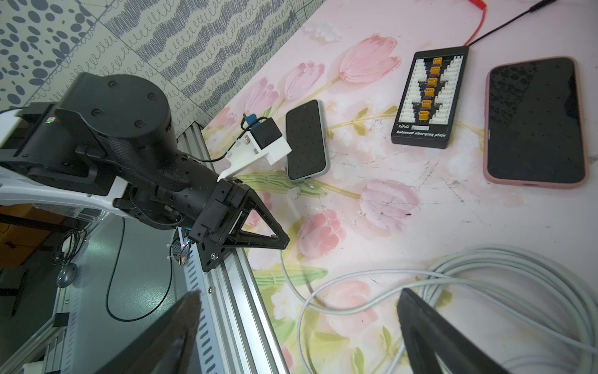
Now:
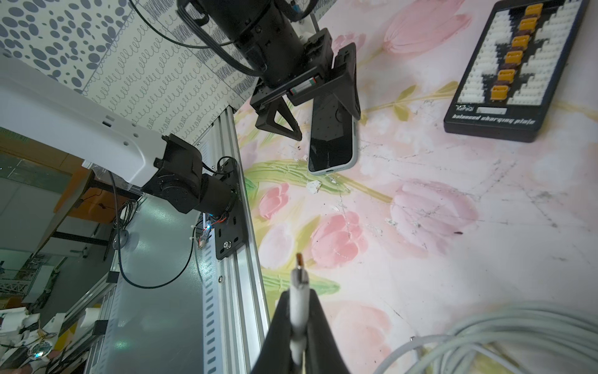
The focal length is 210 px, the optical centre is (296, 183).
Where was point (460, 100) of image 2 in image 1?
[400, 120]
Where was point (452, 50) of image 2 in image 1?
[390, 82]
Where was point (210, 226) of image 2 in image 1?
[190, 242]
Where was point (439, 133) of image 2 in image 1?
[388, 144]
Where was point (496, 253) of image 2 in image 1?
[433, 224]
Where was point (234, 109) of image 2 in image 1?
[200, 126]
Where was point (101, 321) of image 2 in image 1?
[49, 372]
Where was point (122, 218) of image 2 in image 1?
[66, 251]
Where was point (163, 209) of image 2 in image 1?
[122, 233]
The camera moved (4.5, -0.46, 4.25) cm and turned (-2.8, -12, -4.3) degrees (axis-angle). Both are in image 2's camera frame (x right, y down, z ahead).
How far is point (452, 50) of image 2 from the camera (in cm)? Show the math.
In image 1: (390, 82)
Lens distortion: small, but non-square pixels can throw off triangulation
Depth ≈ 25.8 cm
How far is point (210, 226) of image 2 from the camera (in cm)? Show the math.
In image 1: (190, 242)
Lens distortion: small
Without the rotation = (190, 242) rotated by (2.8, 12, 4.3) degrees = (238, 221)
Shift in x = 238 − 210 = 28 px
Pixels from centre = 238 − 296 = -58 px
Depth = (focal length × move right − pixels from centre × move ahead) ÷ shift = (210 × 4.5 − (-58) × 4.25) ÷ 28 = (945 − (-246.5)) ÷ 28 = 1191.5 ÷ 28 = 42.6 cm
